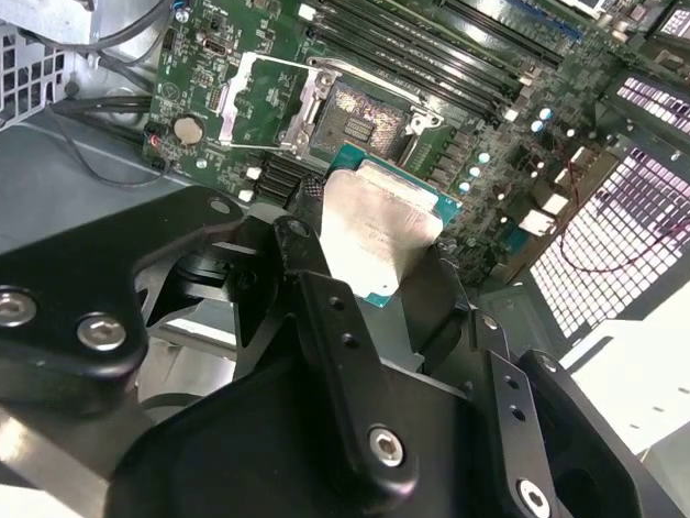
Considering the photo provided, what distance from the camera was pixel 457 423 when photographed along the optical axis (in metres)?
0.08

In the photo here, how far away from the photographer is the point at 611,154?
29.6cm

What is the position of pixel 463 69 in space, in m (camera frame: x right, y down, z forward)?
(0.078, -0.126, 0.288)

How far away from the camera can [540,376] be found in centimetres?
10.8

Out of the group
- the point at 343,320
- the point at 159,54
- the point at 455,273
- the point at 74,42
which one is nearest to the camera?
the point at 343,320

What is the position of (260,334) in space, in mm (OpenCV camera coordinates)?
(-19, 17, 100)

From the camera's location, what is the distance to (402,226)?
147 mm

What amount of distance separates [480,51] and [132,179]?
0.26 metres

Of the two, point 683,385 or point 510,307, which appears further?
point 683,385

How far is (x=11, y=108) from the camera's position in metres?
0.26

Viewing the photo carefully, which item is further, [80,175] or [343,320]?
[80,175]

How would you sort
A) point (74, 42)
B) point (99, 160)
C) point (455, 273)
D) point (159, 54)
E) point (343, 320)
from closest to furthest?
point (343, 320) < point (455, 273) < point (74, 42) < point (159, 54) < point (99, 160)

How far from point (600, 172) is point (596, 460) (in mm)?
265

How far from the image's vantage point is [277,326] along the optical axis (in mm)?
94

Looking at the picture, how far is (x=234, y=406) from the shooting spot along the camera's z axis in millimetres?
66

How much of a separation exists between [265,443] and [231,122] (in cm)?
24.2

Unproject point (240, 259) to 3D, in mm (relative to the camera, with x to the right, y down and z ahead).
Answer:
(-25, 0, 105)

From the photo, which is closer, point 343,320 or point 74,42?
point 343,320

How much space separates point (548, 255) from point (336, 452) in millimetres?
307

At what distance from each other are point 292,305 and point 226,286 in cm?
2.6

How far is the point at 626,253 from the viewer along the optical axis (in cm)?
26.0

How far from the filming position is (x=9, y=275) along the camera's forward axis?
0.06 meters

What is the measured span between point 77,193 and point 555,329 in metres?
0.33
